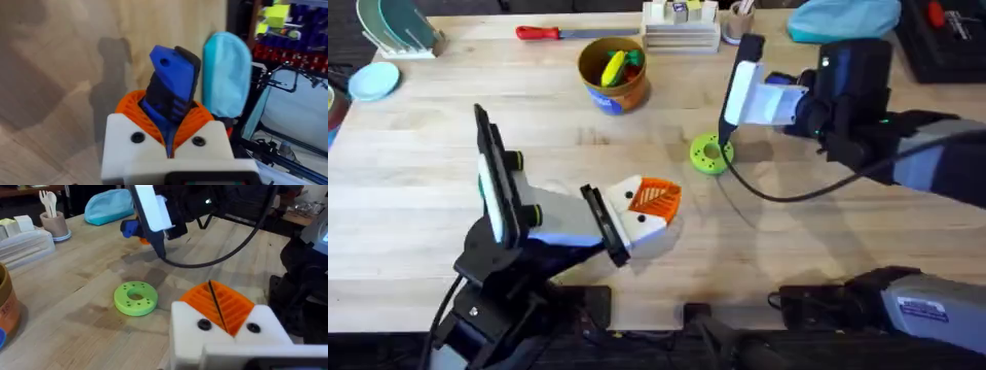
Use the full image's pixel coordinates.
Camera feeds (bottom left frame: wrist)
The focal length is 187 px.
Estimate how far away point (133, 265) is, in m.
0.498
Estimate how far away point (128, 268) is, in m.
0.483
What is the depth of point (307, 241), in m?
0.342
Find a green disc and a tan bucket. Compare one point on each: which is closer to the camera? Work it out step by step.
Green disc: at (136, 298), depth ~ 39.8 cm
Tan bucket: at (8, 308), depth ~ 26.3 cm
Depths: 26.3 < 39.8
Closer: tan bucket
